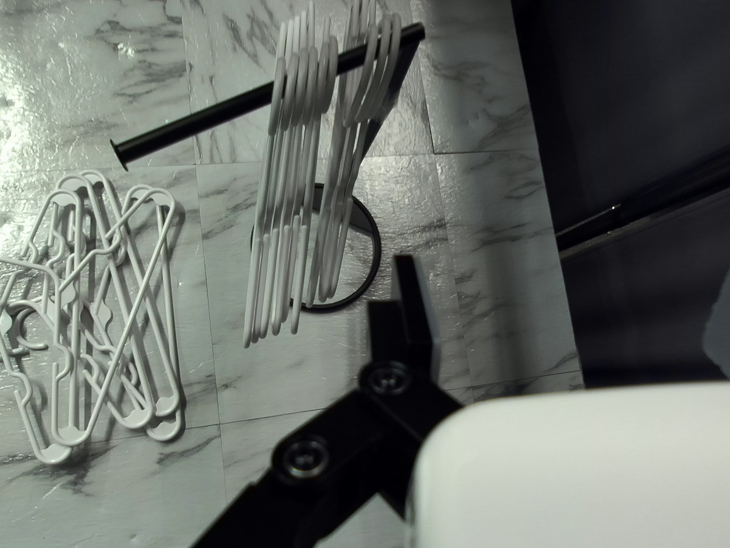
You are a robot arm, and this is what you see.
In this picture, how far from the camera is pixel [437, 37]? Close to 76.5 centimetres.
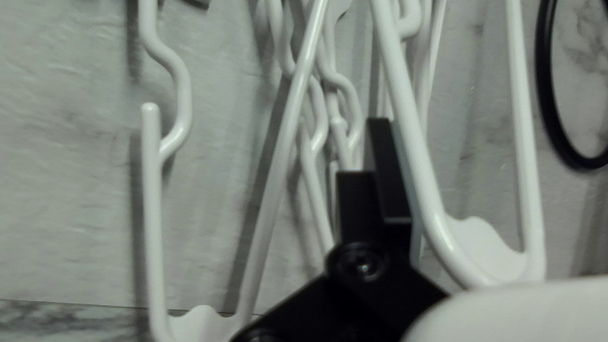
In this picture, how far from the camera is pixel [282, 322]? Close to 10.0 centimetres.
